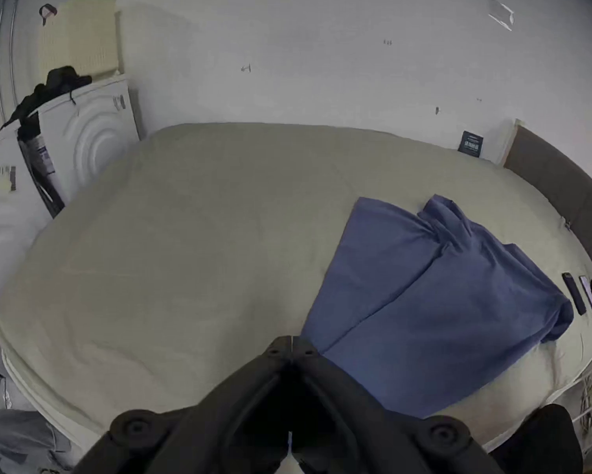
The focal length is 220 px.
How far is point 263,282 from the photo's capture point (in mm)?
305

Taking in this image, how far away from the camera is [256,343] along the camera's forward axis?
24.3 cm

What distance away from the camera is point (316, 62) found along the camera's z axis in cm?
82.0

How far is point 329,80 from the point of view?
878 mm

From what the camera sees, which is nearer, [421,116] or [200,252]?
[200,252]

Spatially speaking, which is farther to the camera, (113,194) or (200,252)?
(113,194)

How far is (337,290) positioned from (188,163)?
0.548 metres

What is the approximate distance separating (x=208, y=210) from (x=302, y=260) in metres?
0.216

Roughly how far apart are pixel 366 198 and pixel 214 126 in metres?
0.819

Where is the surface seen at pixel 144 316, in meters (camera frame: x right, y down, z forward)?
(-0.210, 0.108, 0.248)

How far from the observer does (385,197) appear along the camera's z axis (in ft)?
1.599

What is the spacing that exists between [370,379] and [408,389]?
2.02 inches

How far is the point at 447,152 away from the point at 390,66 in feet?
1.685

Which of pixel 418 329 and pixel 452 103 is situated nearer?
pixel 418 329

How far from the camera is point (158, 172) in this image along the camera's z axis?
21.26 inches

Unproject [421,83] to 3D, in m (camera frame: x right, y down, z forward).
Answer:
(0.630, -0.774, 0.833)

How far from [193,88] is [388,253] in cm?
115.4

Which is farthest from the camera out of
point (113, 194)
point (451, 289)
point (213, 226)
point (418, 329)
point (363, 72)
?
point (363, 72)

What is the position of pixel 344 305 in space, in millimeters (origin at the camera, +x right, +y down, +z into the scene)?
(66, 92, 285)

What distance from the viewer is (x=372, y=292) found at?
299 millimetres

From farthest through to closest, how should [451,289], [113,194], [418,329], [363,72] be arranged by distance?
[363,72], [113,194], [451,289], [418,329]

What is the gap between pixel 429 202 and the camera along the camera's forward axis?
17.12 inches

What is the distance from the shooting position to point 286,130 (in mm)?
880
